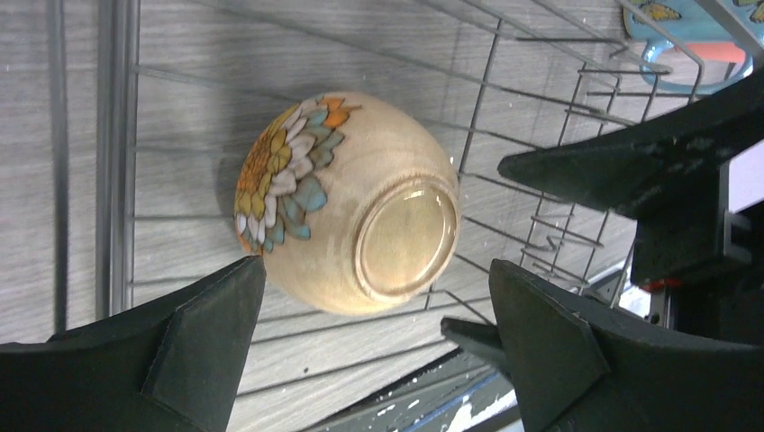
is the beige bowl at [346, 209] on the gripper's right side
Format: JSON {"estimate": false}
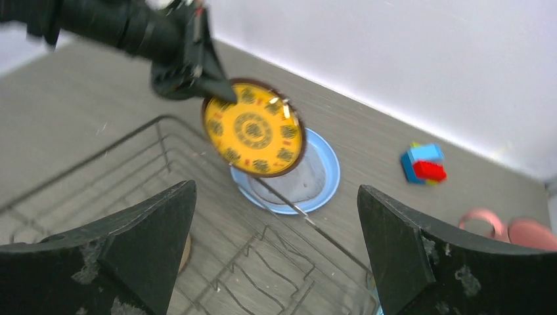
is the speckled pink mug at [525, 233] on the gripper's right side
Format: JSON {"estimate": true}
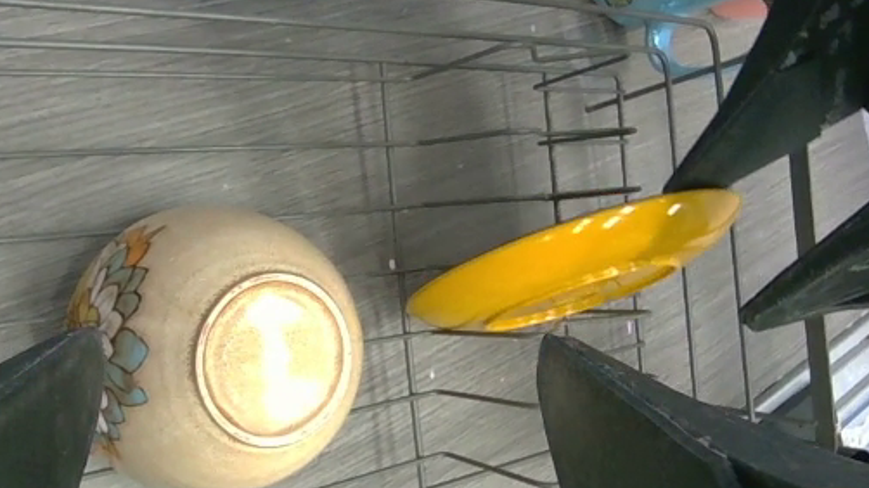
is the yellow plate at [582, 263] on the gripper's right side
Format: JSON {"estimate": true}
